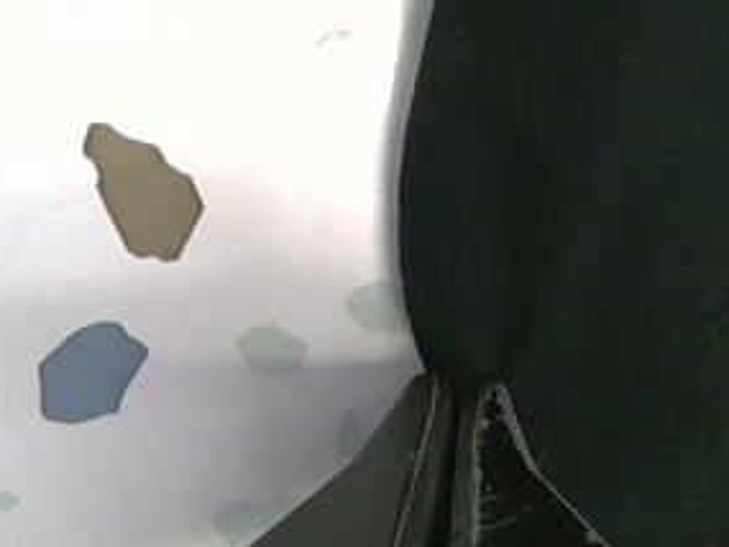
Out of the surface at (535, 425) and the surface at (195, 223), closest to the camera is the surface at (195, 223).
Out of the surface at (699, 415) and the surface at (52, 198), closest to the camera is the surface at (52, 198).
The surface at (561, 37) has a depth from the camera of 5 inches.
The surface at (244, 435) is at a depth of 6 inches.
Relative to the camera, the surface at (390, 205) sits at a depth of 5 inches.
